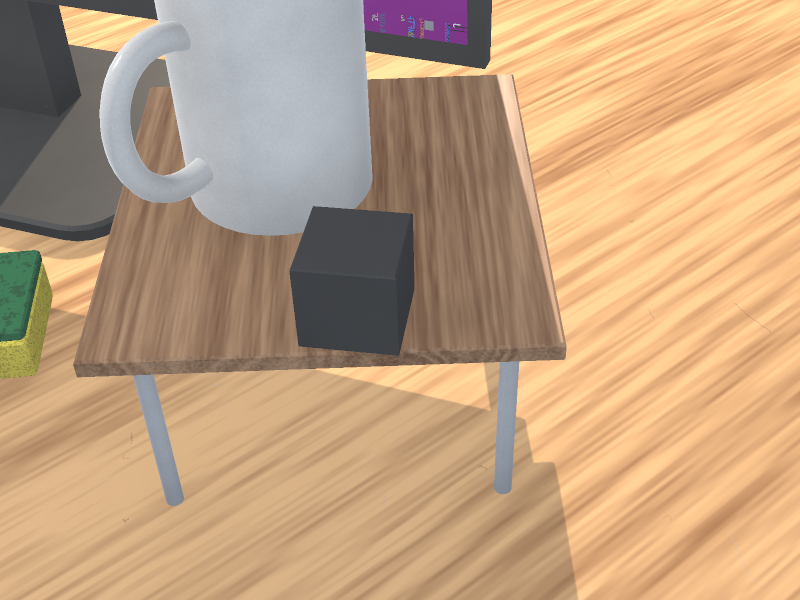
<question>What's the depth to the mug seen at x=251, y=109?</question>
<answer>The mug seen at x=251, y=109 is at a depth of 37.8 cm.</answer>
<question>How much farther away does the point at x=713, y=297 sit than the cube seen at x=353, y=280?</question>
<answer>The camera's distance to the point at x=713, y=297 is greater than its distance to the cube seen at x=353, y=280 by 17.9 cm.</answer>
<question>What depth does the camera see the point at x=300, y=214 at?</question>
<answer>The point at x=300, y=214 sits 41.0 cm from the camera.</answer>
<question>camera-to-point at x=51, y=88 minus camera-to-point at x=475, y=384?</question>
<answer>Along the optical axis, the point at x=51, y=88 is offset behind the point at x=475, y=384 by 14.4 cm.</answer>
